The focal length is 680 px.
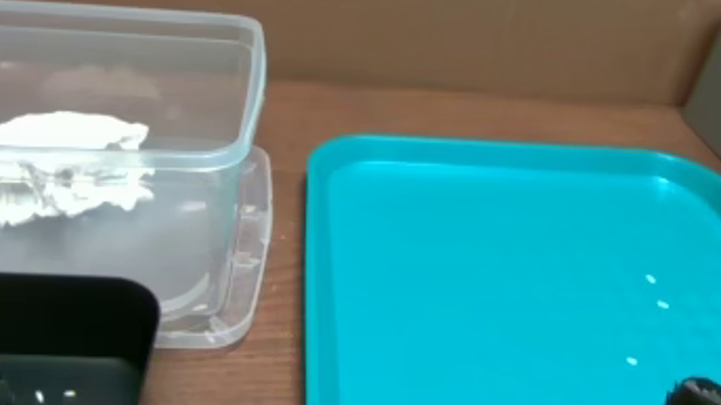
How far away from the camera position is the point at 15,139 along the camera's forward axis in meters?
0.387

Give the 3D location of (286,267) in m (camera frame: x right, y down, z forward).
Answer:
(-0.043, 0.036, 0.389)

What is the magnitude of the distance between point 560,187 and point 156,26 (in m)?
0.296

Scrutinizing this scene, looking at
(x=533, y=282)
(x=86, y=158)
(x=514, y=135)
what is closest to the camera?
(x=86, y=158)

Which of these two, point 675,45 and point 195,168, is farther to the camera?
point 675,45

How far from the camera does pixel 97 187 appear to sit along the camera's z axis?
281mm

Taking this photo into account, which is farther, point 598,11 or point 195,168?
point 598,11

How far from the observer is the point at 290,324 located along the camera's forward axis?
13.81 inches

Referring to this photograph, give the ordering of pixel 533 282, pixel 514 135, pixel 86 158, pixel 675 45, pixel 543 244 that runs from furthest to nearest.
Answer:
pixel 675 45 → pixel 514 135 → pixel 543 244 → pixel 533 282 → pixel 86 158

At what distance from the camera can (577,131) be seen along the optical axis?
0.584 metres

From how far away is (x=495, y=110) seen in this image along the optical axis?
600 millimetres

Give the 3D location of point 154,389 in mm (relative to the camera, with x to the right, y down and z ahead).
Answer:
(-93, 83, 308)

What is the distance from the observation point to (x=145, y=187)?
0.283 metres

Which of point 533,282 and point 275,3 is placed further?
point 275,3

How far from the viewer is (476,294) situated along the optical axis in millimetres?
380

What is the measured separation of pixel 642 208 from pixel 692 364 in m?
0.149

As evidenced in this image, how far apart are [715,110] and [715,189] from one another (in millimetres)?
126

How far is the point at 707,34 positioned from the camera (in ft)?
1.995

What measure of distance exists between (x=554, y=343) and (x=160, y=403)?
195 millimetres

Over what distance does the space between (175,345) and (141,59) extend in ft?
0.657

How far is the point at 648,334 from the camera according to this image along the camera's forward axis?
368mm

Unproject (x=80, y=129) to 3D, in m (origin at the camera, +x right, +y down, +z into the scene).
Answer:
(-0.169, -0.044, 0.404)

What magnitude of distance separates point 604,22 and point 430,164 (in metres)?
0.232
